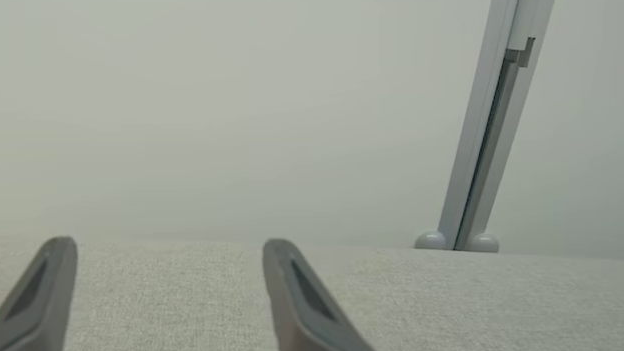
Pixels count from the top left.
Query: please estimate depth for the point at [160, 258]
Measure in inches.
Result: 15.0 inches
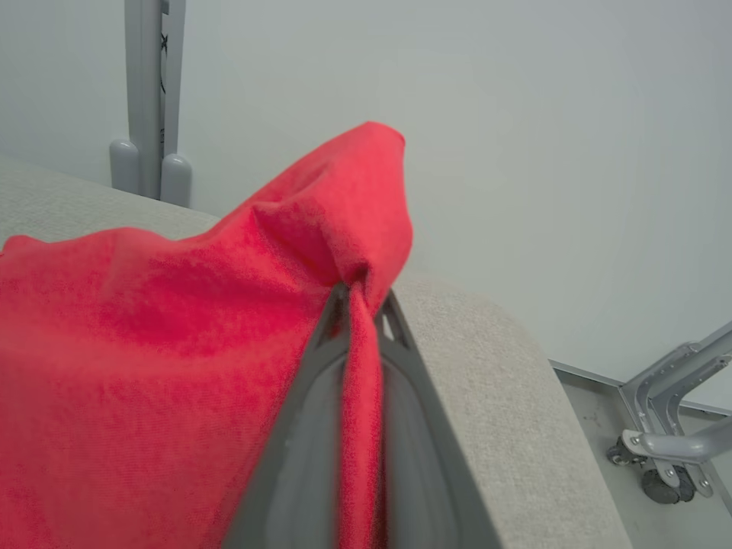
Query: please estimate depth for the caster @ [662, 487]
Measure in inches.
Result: 26.5 inches
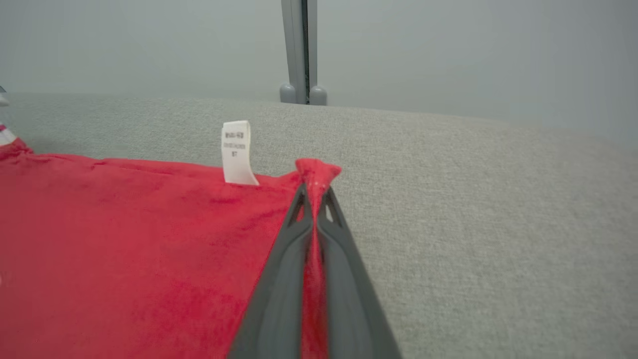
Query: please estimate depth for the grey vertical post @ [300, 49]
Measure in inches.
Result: 19.6 inches
